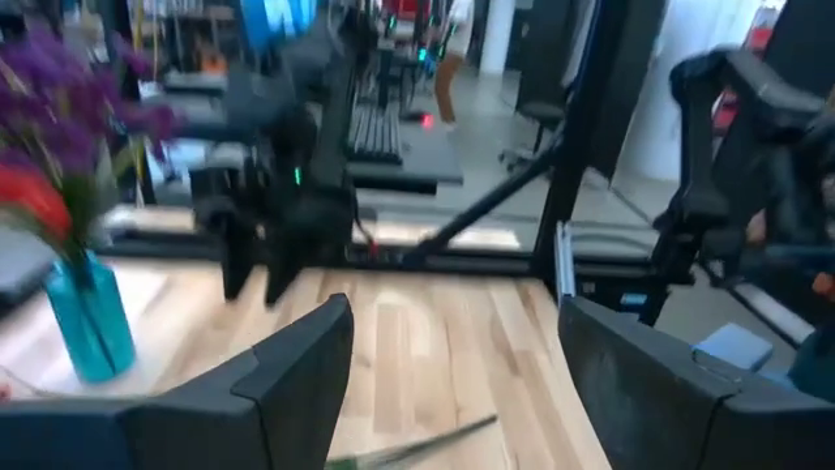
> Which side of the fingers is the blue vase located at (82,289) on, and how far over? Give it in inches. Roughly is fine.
That's 13in left.
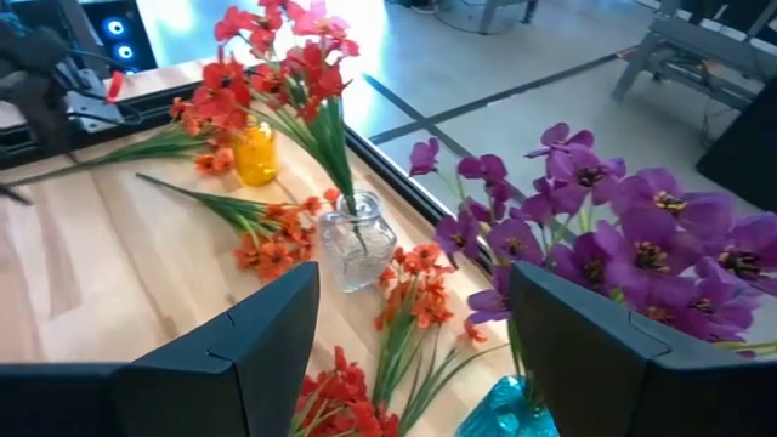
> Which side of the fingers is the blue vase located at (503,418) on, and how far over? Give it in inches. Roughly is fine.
That's 3in right.
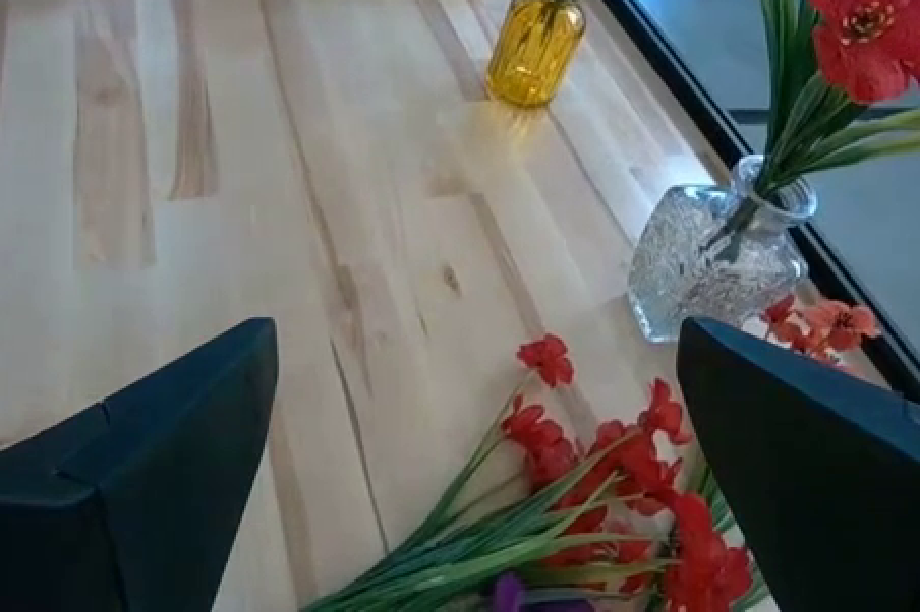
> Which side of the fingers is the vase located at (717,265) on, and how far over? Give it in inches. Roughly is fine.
That's 6in right.
